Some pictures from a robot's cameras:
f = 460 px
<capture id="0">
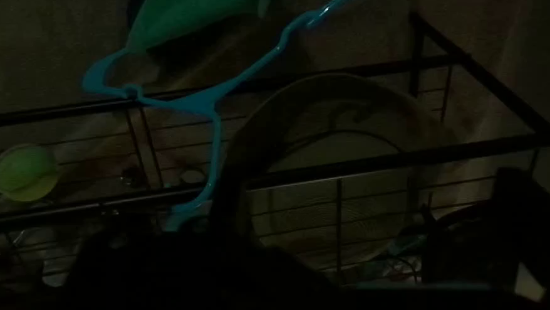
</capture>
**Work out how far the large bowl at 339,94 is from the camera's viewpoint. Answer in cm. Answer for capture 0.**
53.7 centimeters

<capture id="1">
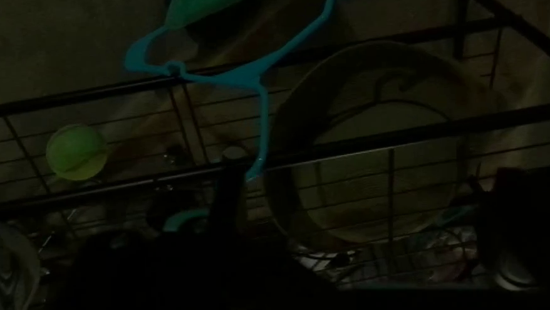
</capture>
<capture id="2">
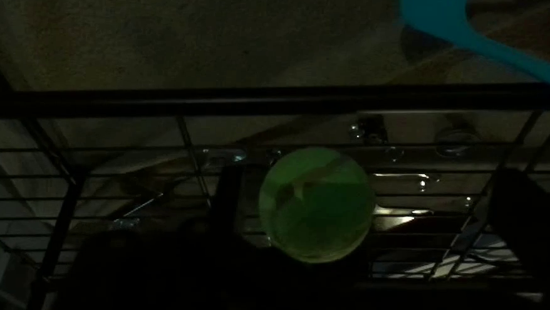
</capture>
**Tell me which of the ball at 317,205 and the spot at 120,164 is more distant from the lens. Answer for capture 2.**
the spot at 120,164

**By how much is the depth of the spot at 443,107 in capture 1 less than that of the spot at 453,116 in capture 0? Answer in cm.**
20.8 centimeters

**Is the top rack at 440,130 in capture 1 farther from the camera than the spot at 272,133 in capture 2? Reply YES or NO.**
NO

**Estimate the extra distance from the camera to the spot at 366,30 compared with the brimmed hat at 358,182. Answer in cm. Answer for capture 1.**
13.8 centimeters

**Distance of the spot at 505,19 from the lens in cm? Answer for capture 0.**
66.7 centimeters

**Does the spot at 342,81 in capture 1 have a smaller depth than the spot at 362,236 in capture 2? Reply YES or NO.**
NO

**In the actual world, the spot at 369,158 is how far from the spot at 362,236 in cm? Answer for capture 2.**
27.5 centimeters

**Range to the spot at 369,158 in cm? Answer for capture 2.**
50.6 centimeters

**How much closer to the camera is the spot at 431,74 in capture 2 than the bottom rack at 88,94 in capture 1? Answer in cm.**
11.1 centimeters

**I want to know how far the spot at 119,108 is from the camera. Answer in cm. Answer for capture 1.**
67.9 centimeters

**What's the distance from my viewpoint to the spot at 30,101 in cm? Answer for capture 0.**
63.7 centimeters

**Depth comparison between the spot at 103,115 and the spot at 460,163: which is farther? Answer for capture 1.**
the spot at 103,115

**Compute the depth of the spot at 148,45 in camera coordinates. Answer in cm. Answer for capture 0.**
53.5 centimeters

